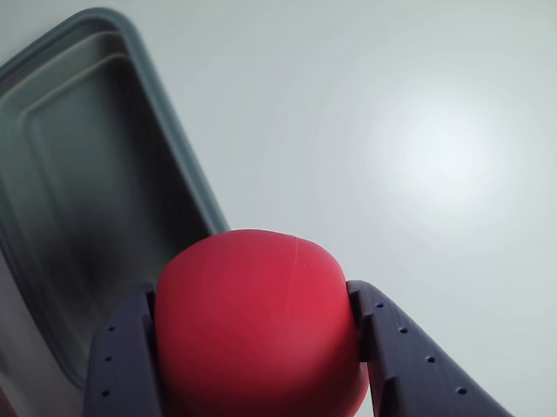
* **camera range to the point at (x=404, y=241):** 0.279 metres.
* **viewer distance to the grey container @ (x=79, y=174):** 0.264 metres.
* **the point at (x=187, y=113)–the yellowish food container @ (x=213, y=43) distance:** Yellowish food container not visible.
